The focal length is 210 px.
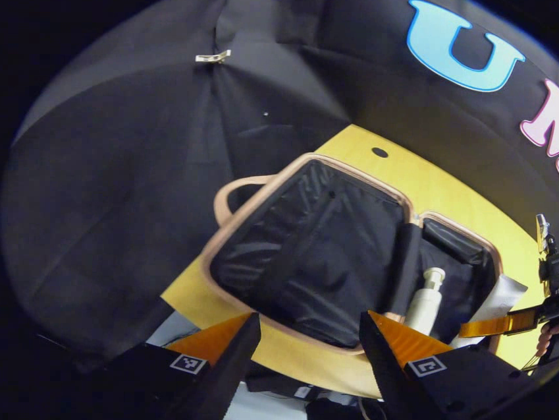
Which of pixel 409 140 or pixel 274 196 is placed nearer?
pixel 274 196

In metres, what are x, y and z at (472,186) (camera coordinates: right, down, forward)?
(0.665, -0.109, 0.516)

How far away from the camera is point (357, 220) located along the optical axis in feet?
1.022

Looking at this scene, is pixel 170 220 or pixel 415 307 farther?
pixel 170 220

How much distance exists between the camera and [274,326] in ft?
0.607

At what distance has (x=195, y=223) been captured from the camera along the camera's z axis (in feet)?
2.289

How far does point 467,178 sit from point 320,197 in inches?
23.60

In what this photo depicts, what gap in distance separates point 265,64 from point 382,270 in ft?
2.140

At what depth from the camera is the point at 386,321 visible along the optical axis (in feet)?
0.348

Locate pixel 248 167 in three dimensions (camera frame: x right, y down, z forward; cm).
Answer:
(-11.4, -17.0, 74.7)

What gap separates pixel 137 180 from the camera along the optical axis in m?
0.481

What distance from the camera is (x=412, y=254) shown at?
0.817 ft

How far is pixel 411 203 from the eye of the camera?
0.322 metres

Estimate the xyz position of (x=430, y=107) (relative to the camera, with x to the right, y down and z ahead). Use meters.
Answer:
(0.401, -0.343, 0.421)

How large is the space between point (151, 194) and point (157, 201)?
3.5cm

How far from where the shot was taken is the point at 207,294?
25.2 cm

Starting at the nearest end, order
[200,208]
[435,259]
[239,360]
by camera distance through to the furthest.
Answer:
[239,360], [435,259], [200,208]

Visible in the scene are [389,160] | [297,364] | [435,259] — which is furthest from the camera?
[389,160]

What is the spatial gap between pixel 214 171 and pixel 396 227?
0.529 m

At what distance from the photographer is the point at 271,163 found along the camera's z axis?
0.793m

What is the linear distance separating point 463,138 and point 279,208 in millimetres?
590

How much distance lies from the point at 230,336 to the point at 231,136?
63.5 cm
